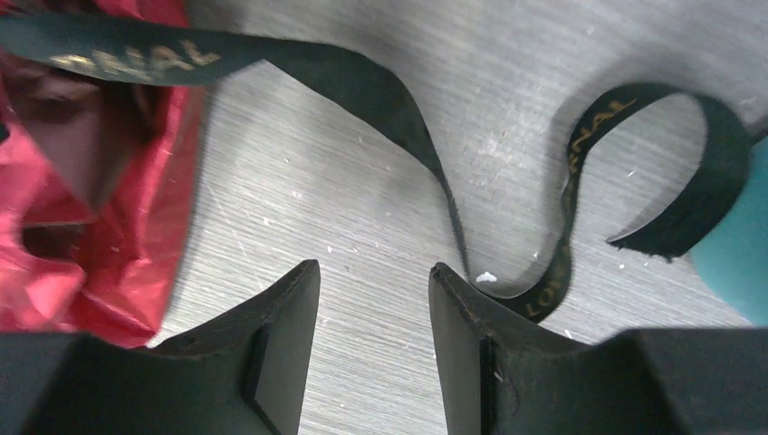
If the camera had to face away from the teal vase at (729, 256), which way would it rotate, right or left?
left
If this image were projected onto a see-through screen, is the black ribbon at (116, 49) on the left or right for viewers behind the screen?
right
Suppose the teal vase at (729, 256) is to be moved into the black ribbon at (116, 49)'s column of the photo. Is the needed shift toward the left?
yes
